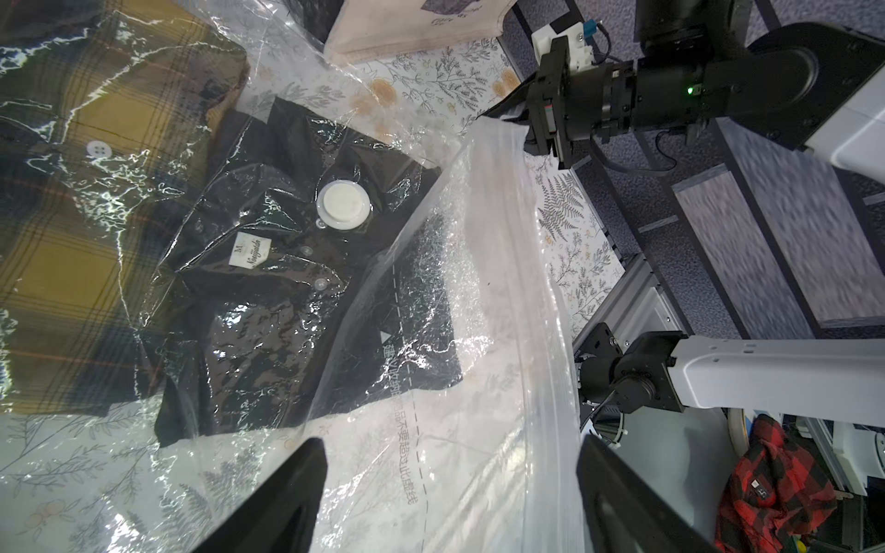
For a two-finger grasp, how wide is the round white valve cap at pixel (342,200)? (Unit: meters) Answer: 0.056 m
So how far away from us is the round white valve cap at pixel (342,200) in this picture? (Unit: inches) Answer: 13.2 in
